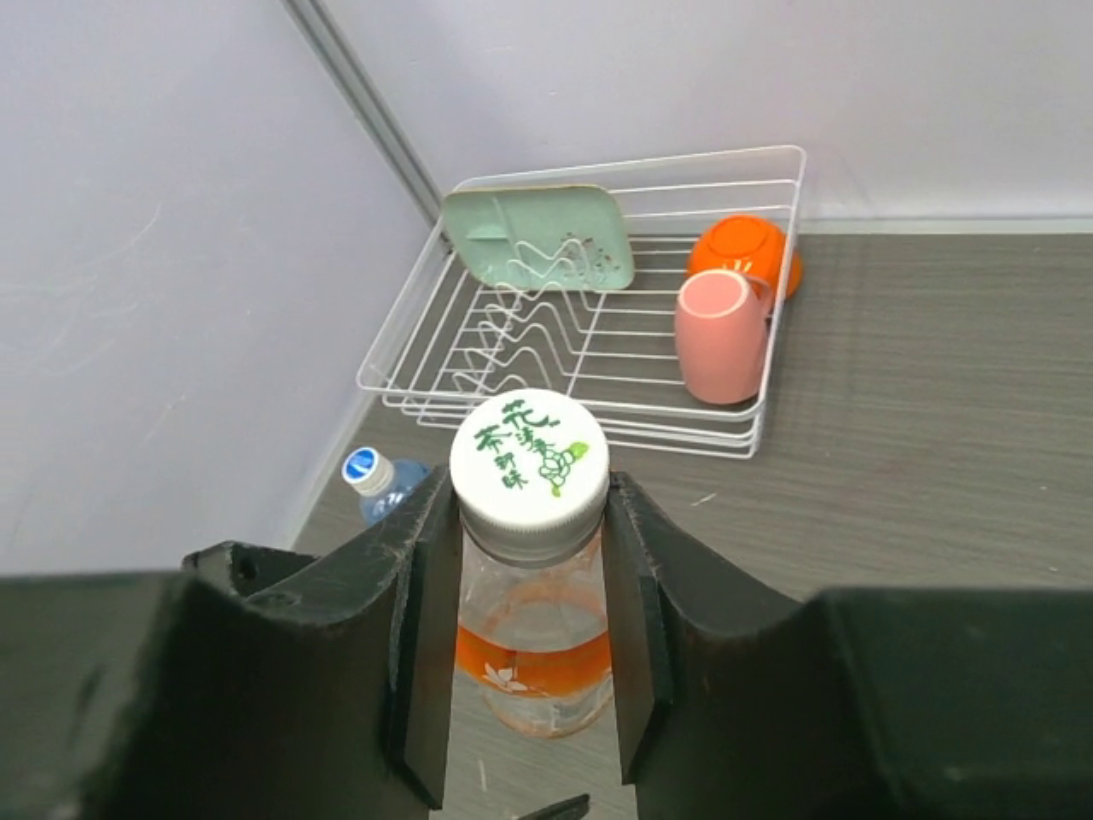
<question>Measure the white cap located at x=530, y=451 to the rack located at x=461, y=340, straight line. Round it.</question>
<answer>That's roughly 0.69 m.</answer>
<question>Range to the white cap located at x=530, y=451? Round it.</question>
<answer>About 0.13 m from the camera.</answer>
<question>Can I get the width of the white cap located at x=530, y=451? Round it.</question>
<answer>0.03 m or so.</answer>
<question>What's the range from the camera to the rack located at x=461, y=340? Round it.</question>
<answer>0.81 m.</answer>
